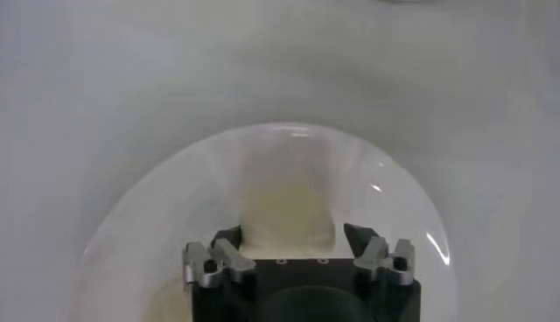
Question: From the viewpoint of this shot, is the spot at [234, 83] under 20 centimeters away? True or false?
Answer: False

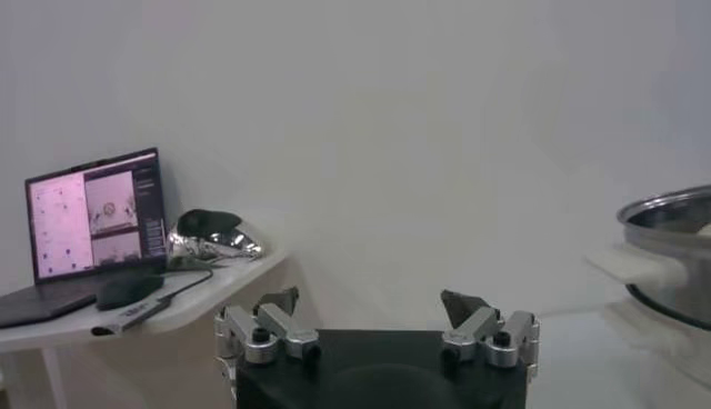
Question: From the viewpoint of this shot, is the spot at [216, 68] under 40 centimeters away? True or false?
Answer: False

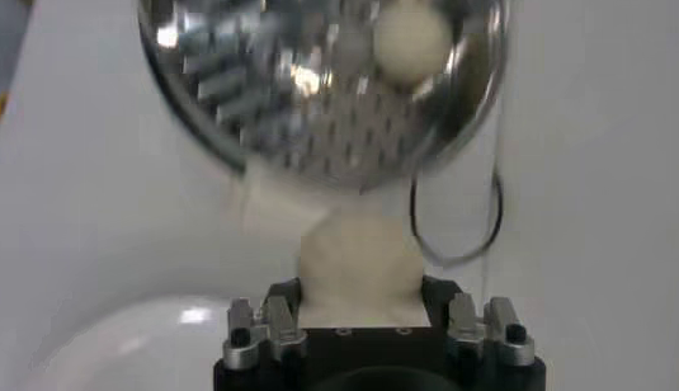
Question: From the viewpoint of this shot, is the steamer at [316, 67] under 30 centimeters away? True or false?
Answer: False

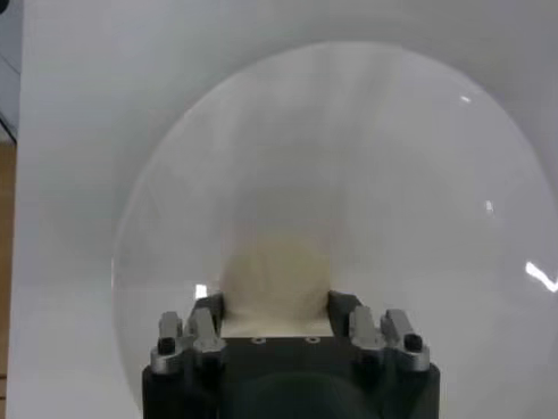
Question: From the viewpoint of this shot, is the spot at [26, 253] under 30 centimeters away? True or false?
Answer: True

